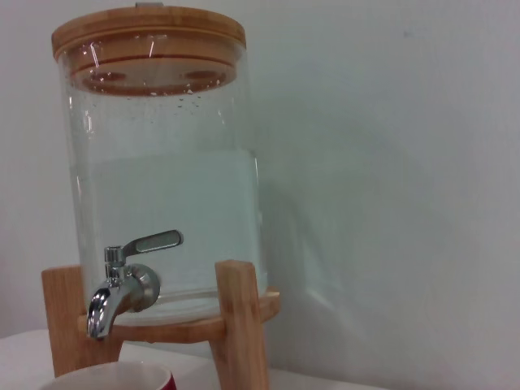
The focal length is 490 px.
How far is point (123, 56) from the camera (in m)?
0.346
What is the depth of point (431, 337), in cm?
43.3
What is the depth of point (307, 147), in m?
0.484
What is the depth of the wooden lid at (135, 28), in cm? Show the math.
True span: about 13.6 cm
Edge pixels: (52, 34), (237, 22)
Span in the image = sqrt((237 - 52)^2 + (34 - 22)^2) = 185 px
Depth = focal length * true span / span in the image = 490 * 13.6 / 185 = 36.0 cm
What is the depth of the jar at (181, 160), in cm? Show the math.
True span: about 14.1 cm
Edge pixels: (70, 175), (253, 151)
Span in the image = sqrt((253 - 70)^2 + (175 - 151)^2) = 185 px
Depth = focal length * true span / span in the image = 490 * 14.1 / 185 = 37.3 cm
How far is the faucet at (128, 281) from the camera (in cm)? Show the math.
True span: about 4.3 cm
Edge pixels: (105, 271), (159, 294)
Span in the image = sqrt((159 - 105)^2 + (294 - 271)^2) = 59 px
Depth = focal length * true span / span in the image = 490 * 4.3 / 59 = 35.7 cm
